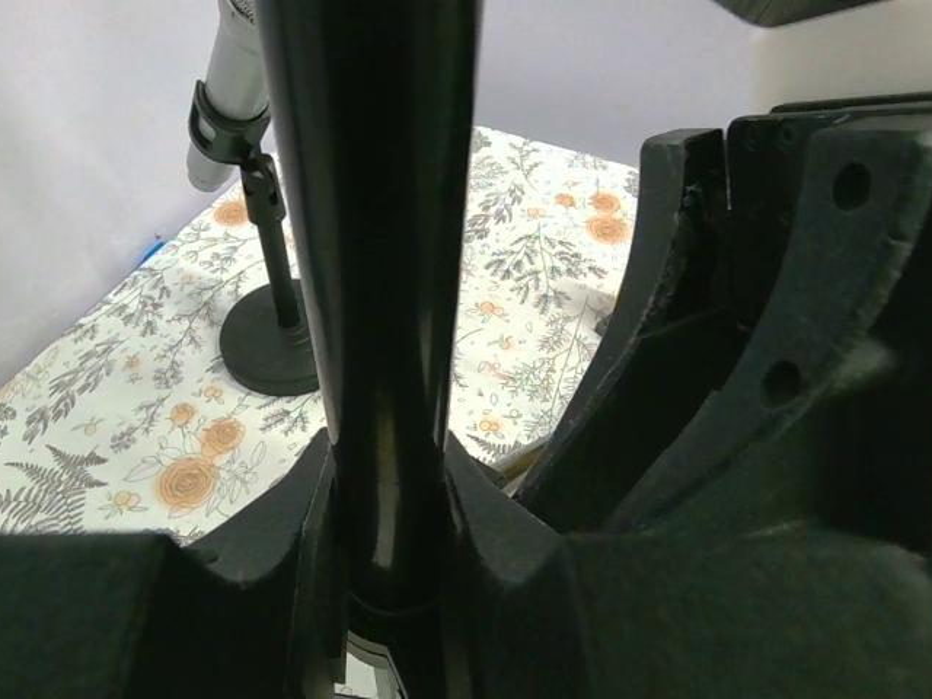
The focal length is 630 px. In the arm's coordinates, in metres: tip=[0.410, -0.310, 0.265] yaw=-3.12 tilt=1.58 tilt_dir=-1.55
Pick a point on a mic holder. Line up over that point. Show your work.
Mic holder: at (264, 335)
Going straight down, the gripper lands at: (407, 690)
Gap right in the image ≈ -0.110 m
Gap up in the image ≈ 0.243 m
Image right, in the arm's axes = (cos(yaw), sin(yaw)) = (cos(-3.12), sin(-3.12)) = (-1.000, -0.022)
Image up, in the arm's axes = (-sin(yaw), cos(yaw)) = (0.022, -1.000)
Move = gap right × image right + gap up × image up = -0.110 × (-1.000, -0.022) + 0.243 × (0.022, -1.000) = (0.115, -0.241) m
New position = tip + move = (0.410, -0.310) + (0.115, -0.241) = (0.525, -0.551) m
Length of the move = √(0.115² + (-0.241)²) = 0.267 m
Lined up already (within 0.02 m)? 0.267 ≥ 0.02, so no
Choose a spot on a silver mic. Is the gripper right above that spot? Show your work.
Silver mic: at (238, 98)
Going straight down, the gripper lands at: (407, 690)
Gap right in the image ≈ -0.083 m
Gap up in the image ≈ 0.223 m
Image right, in the arm's axes = (cos(yaw), sin(yaw)) = (cos(-3.12), sin(-3.12)) = (-1.000, -0.022)
Image up, in the arm's axes = (-sin(yaw), cos(yaw)) = (0.022, -1.000)
Move = gap right × image right + gap up × image up = -0.083 × (-1.000, -0.022) + 0.223 × (0.022, -1.000) = (0.088, -0.221) m
New position = tip + move = (0.410, -0.310) + (0.088, -0.221) = (0.498, -0.531) m
Length of the move = √(0.088² + (-0.221)²) = 0.238 m
Lined up (within 0.02 m)? 0.238 ≥ 0.02, so no
